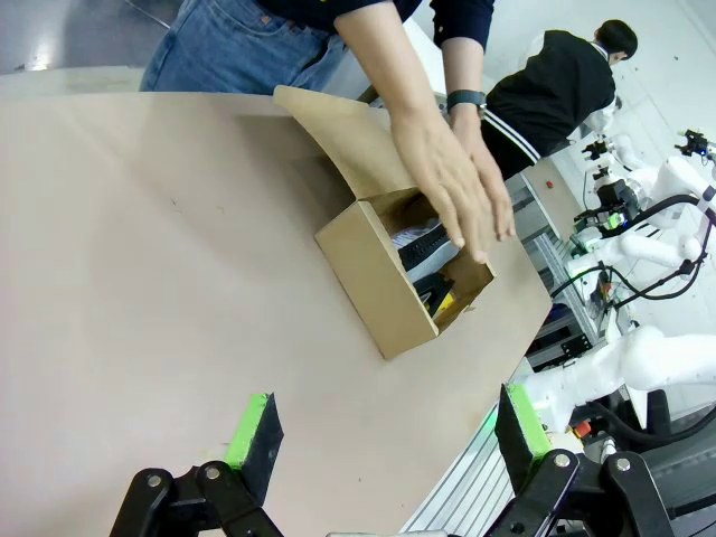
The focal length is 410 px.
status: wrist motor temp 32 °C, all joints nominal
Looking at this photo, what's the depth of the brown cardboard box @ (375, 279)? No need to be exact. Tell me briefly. Close to 47 centimeters.
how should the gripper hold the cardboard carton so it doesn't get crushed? Light grip on one side wall
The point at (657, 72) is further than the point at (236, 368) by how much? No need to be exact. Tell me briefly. Something like 187 centimeters.
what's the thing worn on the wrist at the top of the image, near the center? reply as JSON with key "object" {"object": "watch or wristband"}
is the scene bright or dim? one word Bright
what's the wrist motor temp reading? The wrist motor temp is 32 °C.
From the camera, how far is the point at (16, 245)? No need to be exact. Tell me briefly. Somewhere near 26 centimeters.
